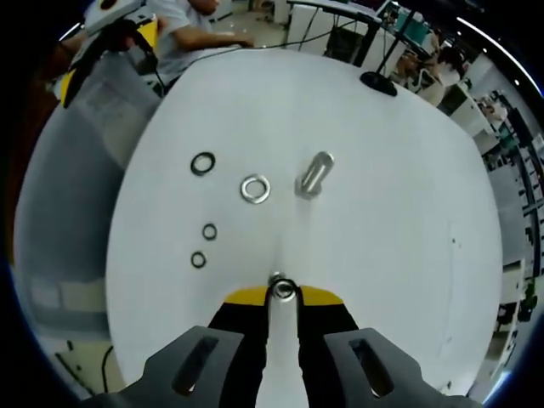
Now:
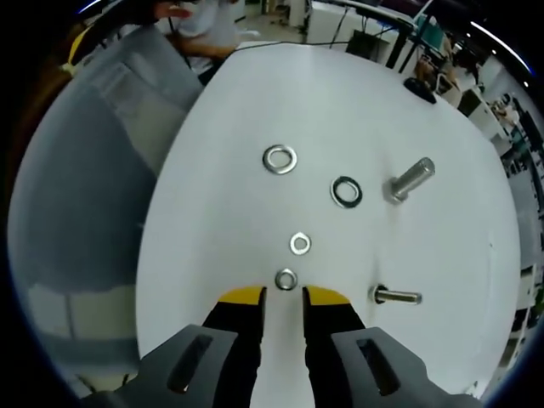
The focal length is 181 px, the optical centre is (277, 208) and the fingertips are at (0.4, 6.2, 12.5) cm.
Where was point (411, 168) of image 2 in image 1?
[313, 163]
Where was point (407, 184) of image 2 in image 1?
[314, 179]
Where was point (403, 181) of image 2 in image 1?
[309, 176]
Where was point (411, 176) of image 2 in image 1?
[315, 170]
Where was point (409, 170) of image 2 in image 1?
[312, 164]
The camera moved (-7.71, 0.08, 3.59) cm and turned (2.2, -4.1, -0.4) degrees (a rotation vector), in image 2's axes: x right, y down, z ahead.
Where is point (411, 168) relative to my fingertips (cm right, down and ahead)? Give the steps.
Same point in image 1: (313, 163)
Lens distortion: too large to triangulate
Estimated depth ~ 13.2 cm
Right of the camera ~ 12.5 cm
Down from the camera ~ -3.7 cm
From the fingertips = (right, down, depth) - fingertips = (12.5, -3.7, 13.2) - (0.4, 6.2, 12.5) = (12.1, -9.9, 0.7) cm
Between the fingers? no
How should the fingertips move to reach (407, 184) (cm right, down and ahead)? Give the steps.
Same point in image 1: (314, 179)
Lens distortion: too large to triangulate
Estimated depth ~ 14.2 cm
Right of the camera ~ 12.6 cm
Down from the camera ~ -2.3 cm
From the fingertips = (right, down, depth) - fingertips = (12.6, -2.3, 14.2) - (0.4, 6.2, 12.5) = (12.2, -8.5, 1.7) cm
Between the fingers? no
